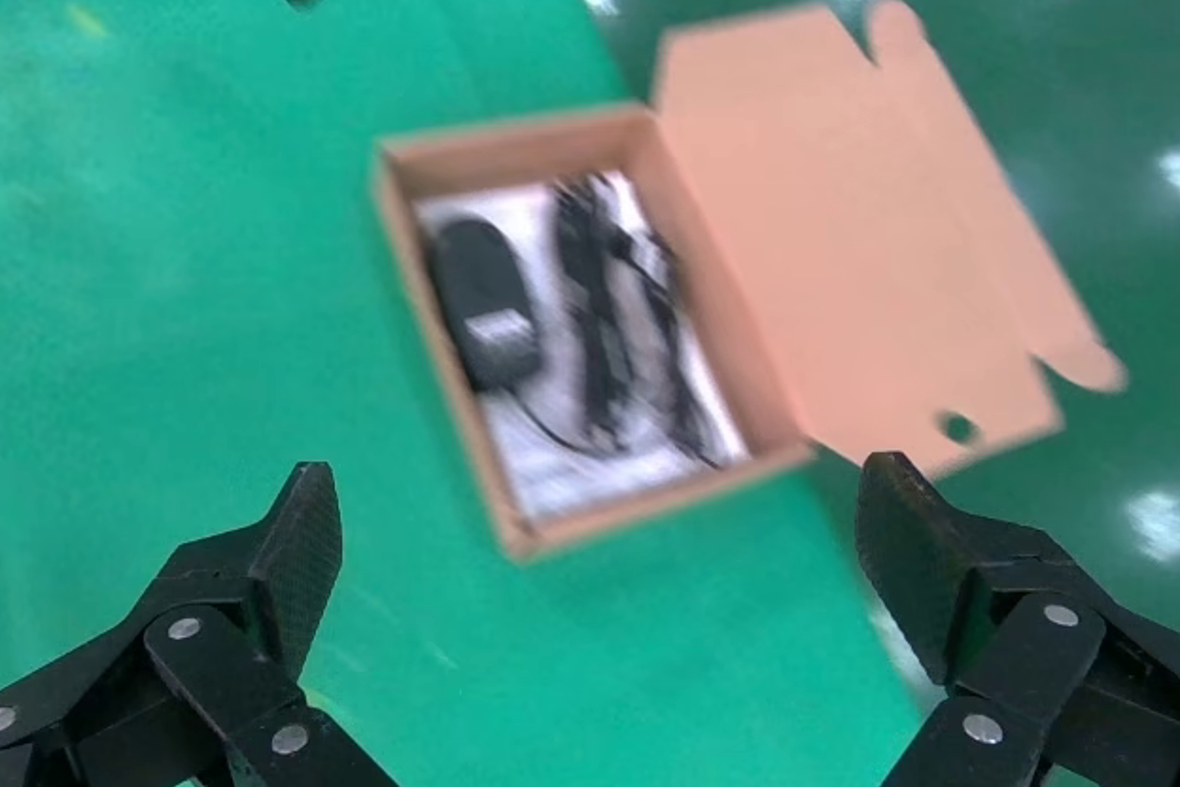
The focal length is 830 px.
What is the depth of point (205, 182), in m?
0.48
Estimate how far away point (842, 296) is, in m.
0.51
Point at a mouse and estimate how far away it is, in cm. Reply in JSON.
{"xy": [475, 267], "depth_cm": 47.9}
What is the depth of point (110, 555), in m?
0.40
